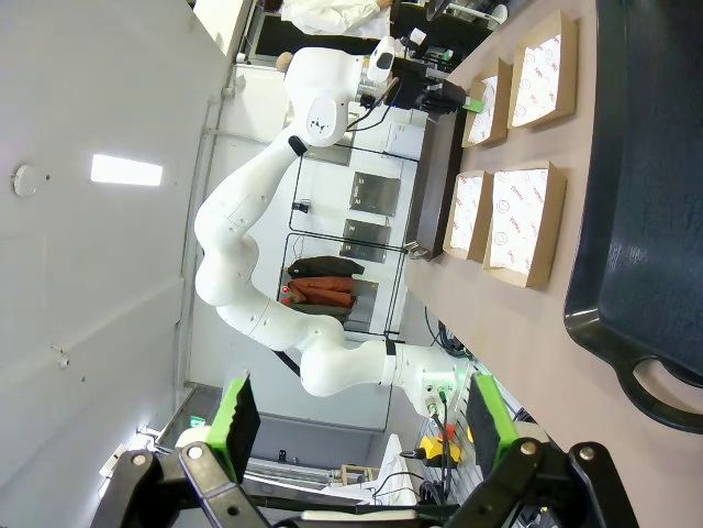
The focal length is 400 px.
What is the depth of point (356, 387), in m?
4.301
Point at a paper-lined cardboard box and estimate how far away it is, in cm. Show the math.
Pixel: (472, 204)
Endpoints: (462, 259), (478, 171)
Size in pixels = √((478 − 462)² + (259 − 171)²) = 89 px
Physical size ≈ 15.0 cm
Distance from the camera = focal length × physical size ÷ size in pixels = 400 × 15.0 ÷ 89 = 67.4 cm
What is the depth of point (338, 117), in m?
0.644
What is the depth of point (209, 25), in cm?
356.3
